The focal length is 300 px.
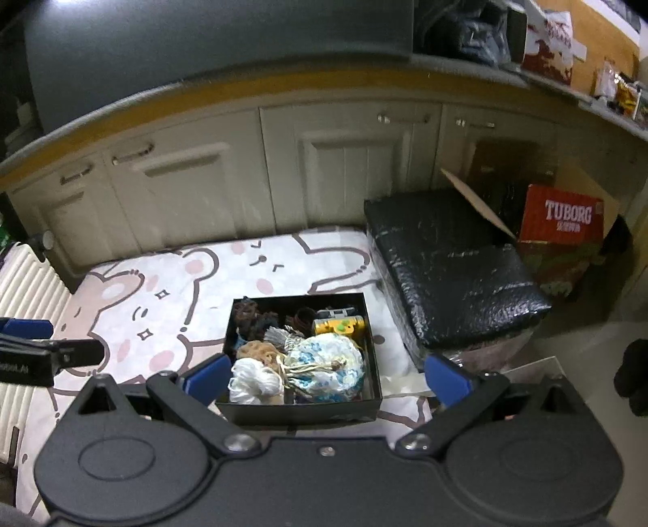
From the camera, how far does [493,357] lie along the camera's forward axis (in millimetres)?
428

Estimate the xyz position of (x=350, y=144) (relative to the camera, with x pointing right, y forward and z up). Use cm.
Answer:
(3.9, 54.0, 26.1)

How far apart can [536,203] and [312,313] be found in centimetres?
44.7

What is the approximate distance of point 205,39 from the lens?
324 mm

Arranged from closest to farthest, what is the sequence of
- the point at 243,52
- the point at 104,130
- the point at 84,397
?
the point at 84,397
the point at 243,52
the point at 104,130

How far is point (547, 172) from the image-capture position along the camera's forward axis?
0.579 metres

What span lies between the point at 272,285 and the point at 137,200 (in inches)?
14.37

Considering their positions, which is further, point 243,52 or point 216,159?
point 216,159

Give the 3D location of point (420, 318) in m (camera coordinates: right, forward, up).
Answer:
(0.126, 0.406, -0.052)

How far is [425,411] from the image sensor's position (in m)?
0.375

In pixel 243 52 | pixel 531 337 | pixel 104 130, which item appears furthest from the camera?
pixel 531 337

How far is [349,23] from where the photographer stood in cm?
34.0

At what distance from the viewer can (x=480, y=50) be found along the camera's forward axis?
1.481 feet

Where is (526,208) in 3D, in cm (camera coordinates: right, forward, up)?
(35.5, 45.3, 13.0)

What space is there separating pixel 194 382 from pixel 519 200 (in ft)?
2.453

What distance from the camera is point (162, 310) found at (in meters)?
0.510

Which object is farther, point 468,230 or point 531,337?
point 531,337

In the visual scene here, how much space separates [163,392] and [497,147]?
718mm

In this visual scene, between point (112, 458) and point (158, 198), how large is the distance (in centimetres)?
64.5

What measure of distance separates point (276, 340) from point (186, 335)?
17.9 cm

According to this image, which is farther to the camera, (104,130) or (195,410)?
(104,130)

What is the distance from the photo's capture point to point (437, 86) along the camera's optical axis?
1.449 feet

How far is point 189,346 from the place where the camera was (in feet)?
1.488
